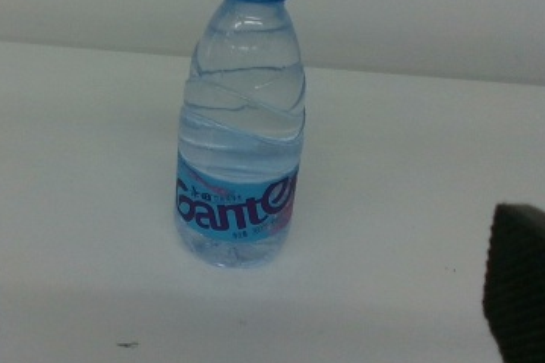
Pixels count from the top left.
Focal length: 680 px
Looking down the gripper's axis, the fingertips are behind the bottle by 0.21 m.
